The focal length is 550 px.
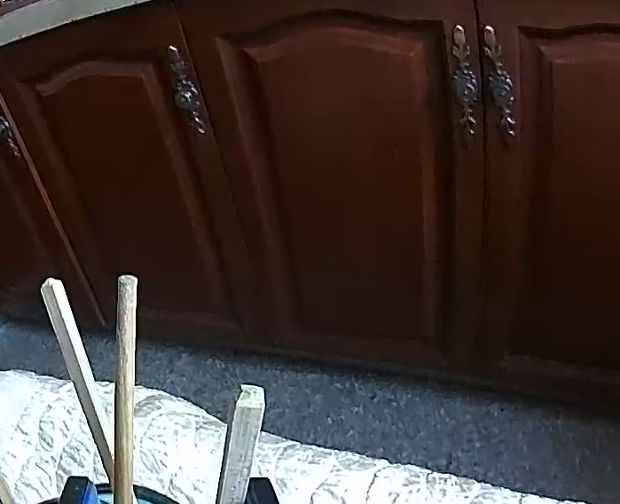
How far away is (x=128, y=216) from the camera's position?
963 millimetres

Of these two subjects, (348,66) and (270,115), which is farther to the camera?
(270,115)

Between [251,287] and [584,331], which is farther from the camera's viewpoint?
[251,287]

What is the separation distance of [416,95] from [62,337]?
624mm

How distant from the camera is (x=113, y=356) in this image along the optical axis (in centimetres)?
119.2

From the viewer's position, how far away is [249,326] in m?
1.054

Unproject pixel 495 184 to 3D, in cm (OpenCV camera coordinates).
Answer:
(26.1, -10.0, 73.2)

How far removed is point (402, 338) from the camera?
0.957m

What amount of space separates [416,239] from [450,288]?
4.08 inches

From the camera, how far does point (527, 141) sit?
0.682 meters

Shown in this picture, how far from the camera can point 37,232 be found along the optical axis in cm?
104.9

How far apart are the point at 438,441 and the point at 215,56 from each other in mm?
731

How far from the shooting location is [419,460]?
0.910 m

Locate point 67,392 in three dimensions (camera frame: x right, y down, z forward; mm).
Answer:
(-164, 95, 338)

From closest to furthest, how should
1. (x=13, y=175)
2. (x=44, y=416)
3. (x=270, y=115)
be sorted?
(x=44, y=416), (x=270, y=115), (x=13, y=175)

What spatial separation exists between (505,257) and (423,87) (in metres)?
0.276

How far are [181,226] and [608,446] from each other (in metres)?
0.880

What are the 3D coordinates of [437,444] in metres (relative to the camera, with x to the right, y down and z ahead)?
(0.242, 0.329, 0.926)

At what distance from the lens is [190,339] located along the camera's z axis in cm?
113.5

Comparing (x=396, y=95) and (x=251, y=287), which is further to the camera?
(x=251, y=287)

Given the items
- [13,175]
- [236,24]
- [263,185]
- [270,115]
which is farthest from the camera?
[13,175]

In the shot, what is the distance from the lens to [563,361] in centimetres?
86.7

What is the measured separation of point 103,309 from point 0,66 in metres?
0.585
